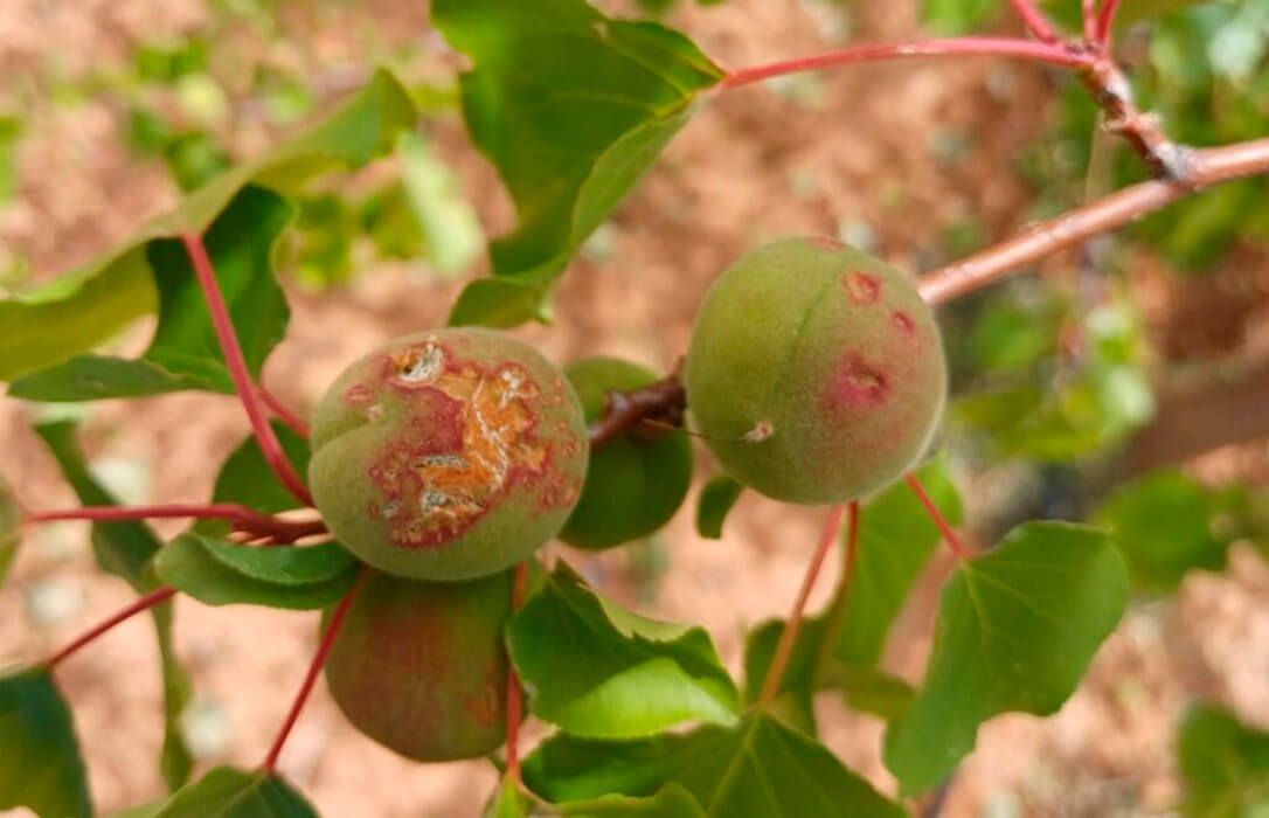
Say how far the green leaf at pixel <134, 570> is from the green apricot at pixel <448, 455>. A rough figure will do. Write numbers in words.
Six centimetres.
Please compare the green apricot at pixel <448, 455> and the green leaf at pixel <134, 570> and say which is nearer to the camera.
The green apricot.
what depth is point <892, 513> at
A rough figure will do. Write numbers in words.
Twenty-four centimetres.
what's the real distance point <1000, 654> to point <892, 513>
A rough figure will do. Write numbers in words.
Four centimetres.
